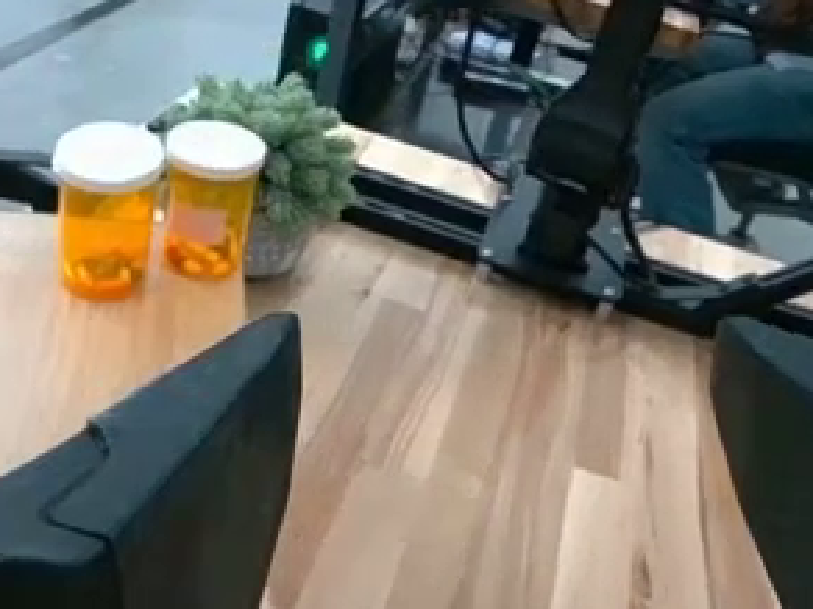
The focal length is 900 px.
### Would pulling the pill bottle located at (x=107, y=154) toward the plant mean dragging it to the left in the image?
no

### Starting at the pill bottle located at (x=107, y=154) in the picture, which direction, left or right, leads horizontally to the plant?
right

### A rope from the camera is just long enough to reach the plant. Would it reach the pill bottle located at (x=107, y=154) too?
yes

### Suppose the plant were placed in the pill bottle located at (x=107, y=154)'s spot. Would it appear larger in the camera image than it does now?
yes

